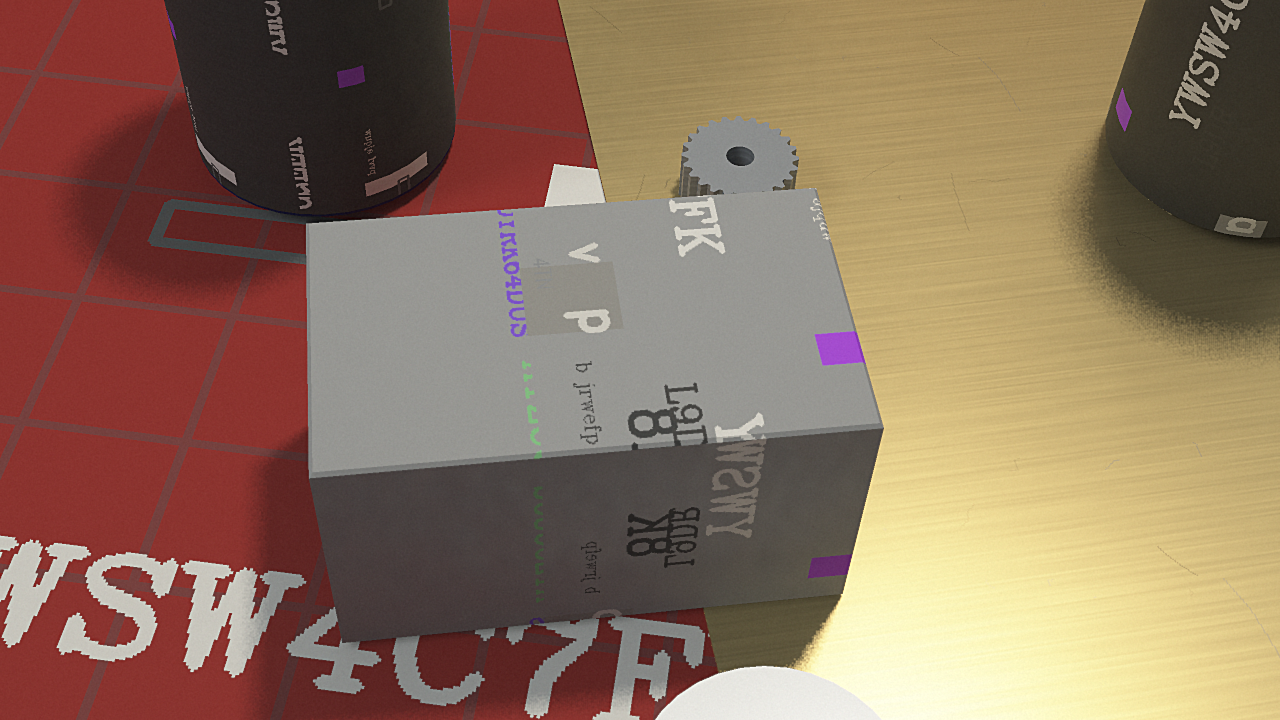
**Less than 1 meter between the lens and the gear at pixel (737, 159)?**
Yes

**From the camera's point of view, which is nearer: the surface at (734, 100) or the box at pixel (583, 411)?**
Closer: the box at pixel (583, 411)

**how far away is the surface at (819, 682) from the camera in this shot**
Estimated at 0.357 meters.

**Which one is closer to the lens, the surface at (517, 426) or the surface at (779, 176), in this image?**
The surface at (517, 426) is closest.

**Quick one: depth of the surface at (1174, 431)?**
0.428 meters from the camera.

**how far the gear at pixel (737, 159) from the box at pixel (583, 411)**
Roughly 0.151 meters.

